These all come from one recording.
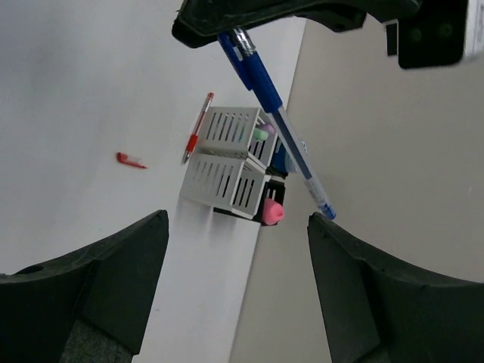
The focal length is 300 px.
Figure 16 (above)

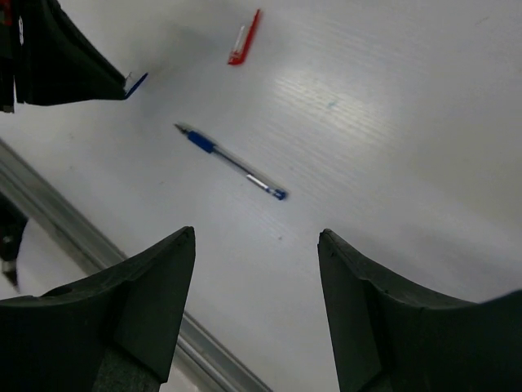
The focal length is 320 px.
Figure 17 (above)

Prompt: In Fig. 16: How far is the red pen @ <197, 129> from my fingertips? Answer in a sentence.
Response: The straight-line distance between the gripper tips and the red pen @ <197, 129> is 37.7 cm.

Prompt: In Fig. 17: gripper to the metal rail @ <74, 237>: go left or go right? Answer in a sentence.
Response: The lateral correction needed for the metal rail @ <74, 237> is to the left.

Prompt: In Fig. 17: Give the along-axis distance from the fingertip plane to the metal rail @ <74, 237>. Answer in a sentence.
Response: The forward distance from the fingertips along the gripper's axis to the metal rail @ <74, 237> is 14.9 cm.

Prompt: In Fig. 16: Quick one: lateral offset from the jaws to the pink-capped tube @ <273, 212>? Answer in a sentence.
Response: The left/right displacement of the pink-capped tube @ <273, 212> relative to the tool tip is 4.7 cm to the right.

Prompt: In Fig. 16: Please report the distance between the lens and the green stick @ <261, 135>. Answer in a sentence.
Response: The scene depth at the green stick @ <261, 135> is 46.5 cm.

